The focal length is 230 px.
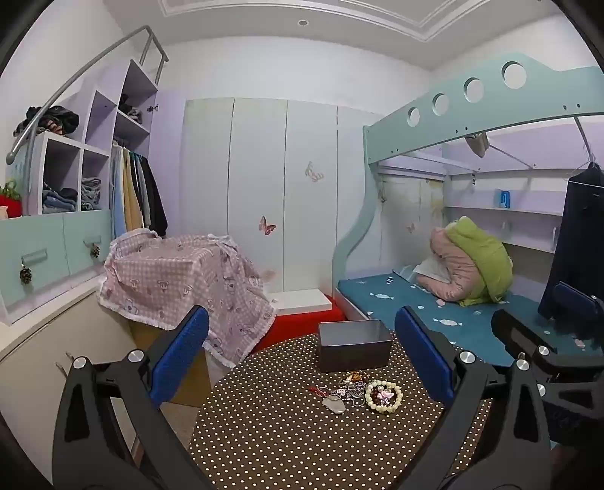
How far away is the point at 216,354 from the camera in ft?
2.762

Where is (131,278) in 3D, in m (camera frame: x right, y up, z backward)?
(-0.723, -0.152, -0.784)

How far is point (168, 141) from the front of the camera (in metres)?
1.303

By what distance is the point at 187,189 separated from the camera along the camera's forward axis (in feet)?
4.778

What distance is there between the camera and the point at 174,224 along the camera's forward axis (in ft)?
4.606

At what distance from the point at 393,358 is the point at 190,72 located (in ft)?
6.900

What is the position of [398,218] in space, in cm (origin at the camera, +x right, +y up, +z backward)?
(81.2, 20.2, -183.4)

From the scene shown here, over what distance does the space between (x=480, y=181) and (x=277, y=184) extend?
169.8cm

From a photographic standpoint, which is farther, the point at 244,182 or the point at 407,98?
the point at 407,98

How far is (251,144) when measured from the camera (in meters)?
1.516

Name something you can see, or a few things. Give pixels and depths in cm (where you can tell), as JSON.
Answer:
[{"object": "cream bead bracelet", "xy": [383, 395]}, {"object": "pink checked cloth", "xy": [181, 279], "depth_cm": 81.8}, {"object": "pale pendant", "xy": [334, 406], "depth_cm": 30.3}, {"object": "open dark metal box", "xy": [354, 345], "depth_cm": 39.4}, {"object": "round polka-dot table", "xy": [272, 433], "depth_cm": 25.3}, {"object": "blue mattress", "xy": [453, 313], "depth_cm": 111.0}]

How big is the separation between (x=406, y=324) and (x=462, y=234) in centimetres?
156.9

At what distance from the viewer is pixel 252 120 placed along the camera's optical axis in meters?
1.486

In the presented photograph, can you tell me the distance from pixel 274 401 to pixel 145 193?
4.355 ft

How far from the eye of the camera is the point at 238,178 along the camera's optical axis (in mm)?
1534

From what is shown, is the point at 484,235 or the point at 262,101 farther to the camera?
the point at 262,101

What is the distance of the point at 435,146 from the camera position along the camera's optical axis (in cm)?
180.4
